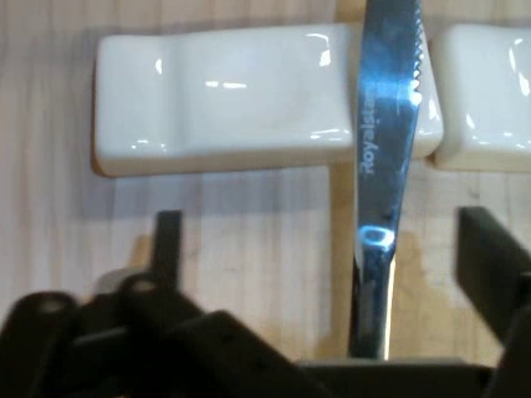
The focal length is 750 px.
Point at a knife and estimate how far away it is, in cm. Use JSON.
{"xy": [387, 97], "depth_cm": 22.5}
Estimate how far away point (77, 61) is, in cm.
26.0
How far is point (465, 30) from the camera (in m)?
0.24
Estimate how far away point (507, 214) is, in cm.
23.8
